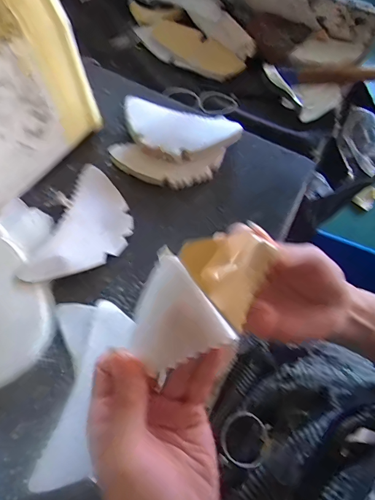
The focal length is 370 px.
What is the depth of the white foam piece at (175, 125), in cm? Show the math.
Edges: (123, 108), (241, 135)
Real span ≈ 15.0 cm
Span in pixels = √((241 − 123)² + (135 − 108)²) = 121 px
Depth = focal length × real span / span in pixels = 370 × 15.0 / 121 = 45.9 cm
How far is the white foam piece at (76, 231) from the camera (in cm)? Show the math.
Edges: (97, 167), (24, 281)
Real span ≈ 14.3 cm
Span in pixels = √((97 − 24)² + (281 − 167)²) = 135 px
Depth = focal length × real span / span in pixels = 370 × 14.3 / 135 = 39.2 cm
